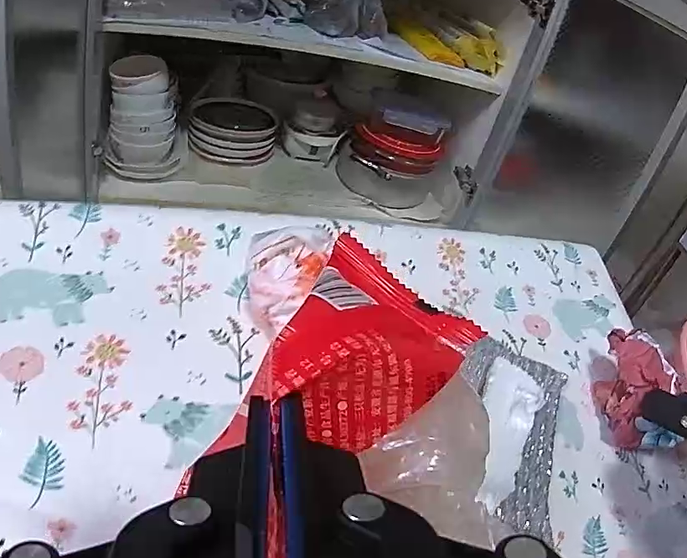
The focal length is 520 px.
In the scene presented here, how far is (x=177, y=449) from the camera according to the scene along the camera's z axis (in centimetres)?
20.2

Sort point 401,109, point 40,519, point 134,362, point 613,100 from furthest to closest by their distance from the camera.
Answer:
point 401,109 → point 613,100 → point 134,362 → point 40,519

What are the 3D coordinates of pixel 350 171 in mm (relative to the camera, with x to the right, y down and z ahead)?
(18, -237, 1127)

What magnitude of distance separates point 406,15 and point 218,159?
555 mm

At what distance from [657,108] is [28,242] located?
748 mm

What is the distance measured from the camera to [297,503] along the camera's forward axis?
8.2 centimetres

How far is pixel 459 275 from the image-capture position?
0.34 m

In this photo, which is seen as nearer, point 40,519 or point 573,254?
point 40,519

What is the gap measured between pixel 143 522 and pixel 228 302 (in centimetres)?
20.2

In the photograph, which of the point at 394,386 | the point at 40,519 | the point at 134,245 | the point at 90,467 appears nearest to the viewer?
the point at 394,386

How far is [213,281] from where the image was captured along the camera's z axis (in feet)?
0.91

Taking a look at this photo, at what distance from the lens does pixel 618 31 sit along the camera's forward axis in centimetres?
66.4

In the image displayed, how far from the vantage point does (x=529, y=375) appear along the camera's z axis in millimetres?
286

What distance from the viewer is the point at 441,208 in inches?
45.91

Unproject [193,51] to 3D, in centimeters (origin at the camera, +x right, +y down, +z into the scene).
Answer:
(-35.5, -56.0, 114.2)

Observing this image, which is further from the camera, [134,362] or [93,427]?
[134,362]

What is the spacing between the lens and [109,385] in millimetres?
212

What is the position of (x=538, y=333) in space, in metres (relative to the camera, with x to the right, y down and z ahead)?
(0.131, 0.036, 0.329)

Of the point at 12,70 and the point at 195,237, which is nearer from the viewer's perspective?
the point at 195,237

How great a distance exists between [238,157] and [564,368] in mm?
907

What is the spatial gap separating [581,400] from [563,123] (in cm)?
65.9

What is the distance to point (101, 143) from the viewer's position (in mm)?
872

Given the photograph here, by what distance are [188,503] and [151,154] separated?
0.99 meters
